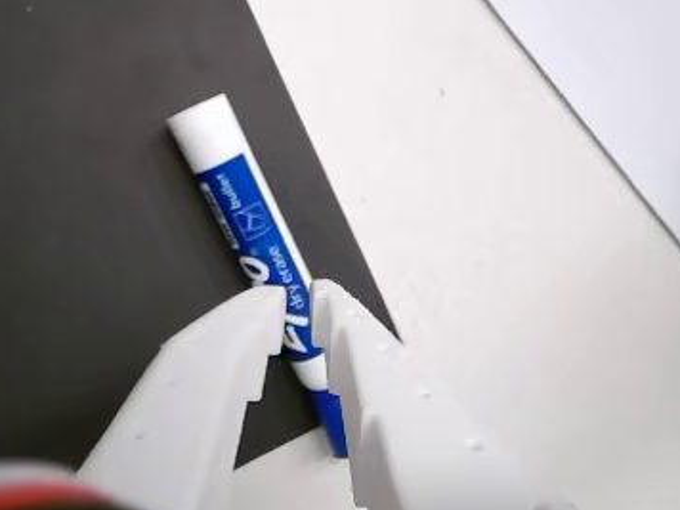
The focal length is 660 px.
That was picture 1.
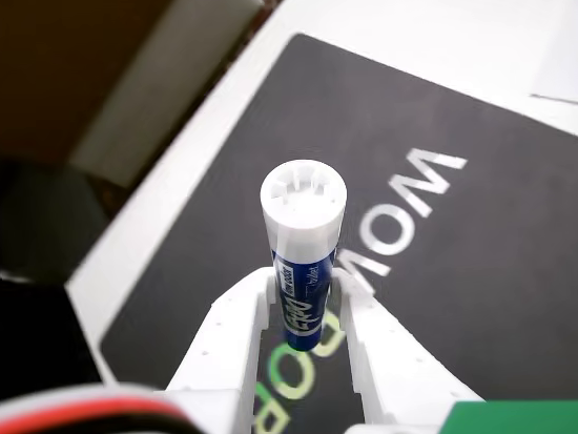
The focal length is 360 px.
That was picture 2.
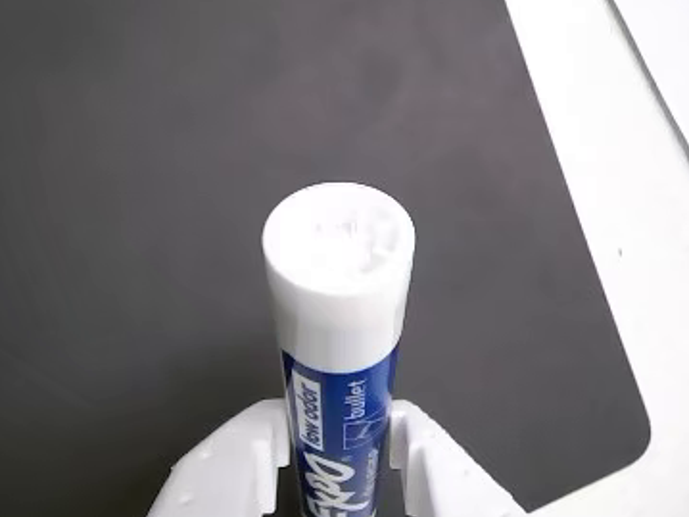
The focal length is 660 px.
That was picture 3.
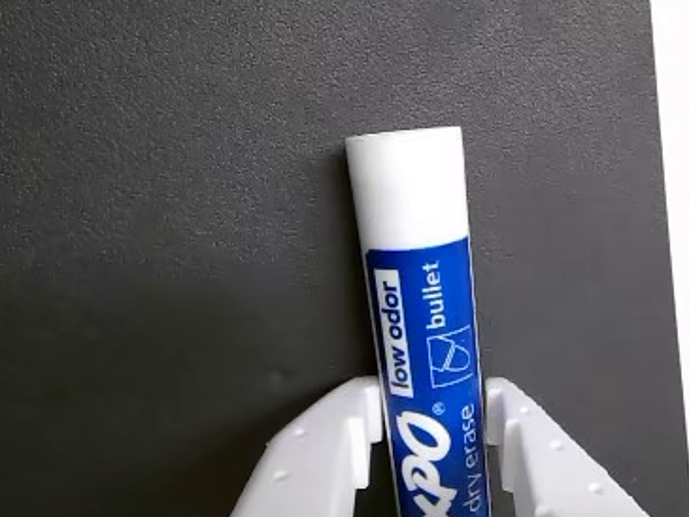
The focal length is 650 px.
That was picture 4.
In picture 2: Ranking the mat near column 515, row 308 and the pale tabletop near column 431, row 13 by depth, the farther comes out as the pale tabletop.
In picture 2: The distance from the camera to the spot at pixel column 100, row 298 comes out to 413 millimeters.
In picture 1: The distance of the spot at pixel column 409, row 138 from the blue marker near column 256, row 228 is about 58 millimeters.
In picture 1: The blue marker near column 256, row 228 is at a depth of 183 millimeters.
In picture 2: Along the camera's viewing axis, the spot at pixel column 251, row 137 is 367 millimeters out.
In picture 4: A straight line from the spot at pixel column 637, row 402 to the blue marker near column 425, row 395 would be 65 millimeters long.
